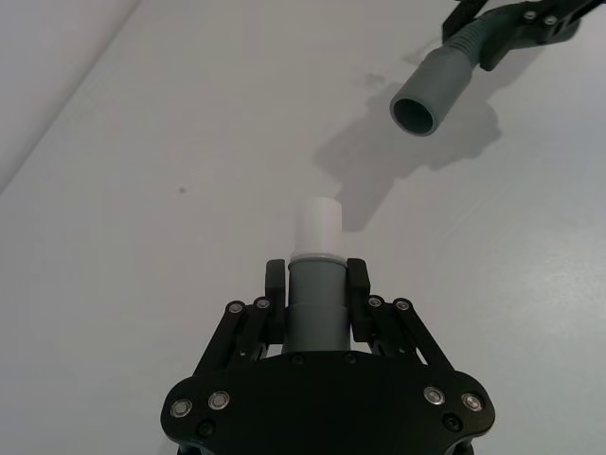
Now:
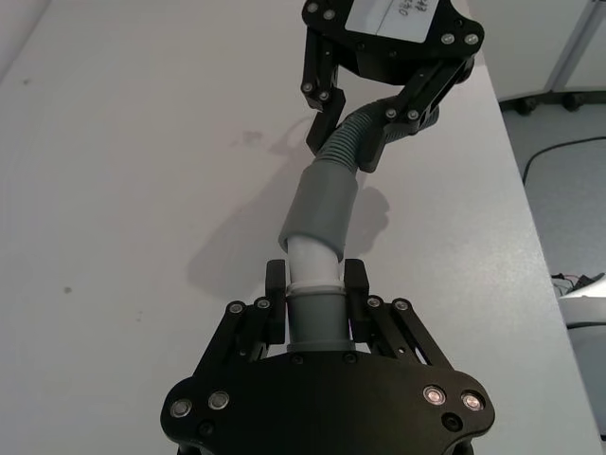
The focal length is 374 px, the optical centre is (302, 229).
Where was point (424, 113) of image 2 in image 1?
moved
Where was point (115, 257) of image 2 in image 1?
[235, 174]
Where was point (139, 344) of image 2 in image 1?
[246, 254]
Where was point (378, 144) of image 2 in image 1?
moved
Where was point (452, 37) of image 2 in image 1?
out of view
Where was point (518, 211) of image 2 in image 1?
out of view
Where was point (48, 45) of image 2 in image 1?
out of view
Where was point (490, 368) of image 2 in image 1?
[589, 369]
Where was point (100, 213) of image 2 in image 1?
[227, 133]
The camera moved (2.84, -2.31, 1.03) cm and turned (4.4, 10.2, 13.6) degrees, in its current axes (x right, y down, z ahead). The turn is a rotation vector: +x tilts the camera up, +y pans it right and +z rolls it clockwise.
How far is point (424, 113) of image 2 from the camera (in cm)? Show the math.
In image 1: it moved, so can't triangulate
Depth ≈ 17.6 cm
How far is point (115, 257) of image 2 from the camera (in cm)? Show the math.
In image 1: (235, 174)
Lens distortion: small
Without the rotation = (235, 174) rotated by (-4.4, -10.2, -13.6) degrees = (156, 227)
Shift in x = 156 − 115 = 41 px
Pixels from centre = 156 − 302 = -146 px
Depth = (focal length × move right − pixels from centre × move ahead) / shift = (374 × 2.84 − (-146) × 1.03) / 41 = (1062.16 − (-150.38)) / 41 = 1212.54 / 41 = 29.6 cm
